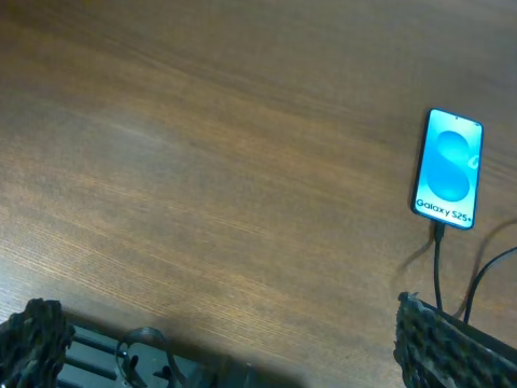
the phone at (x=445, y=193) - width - 78 mm
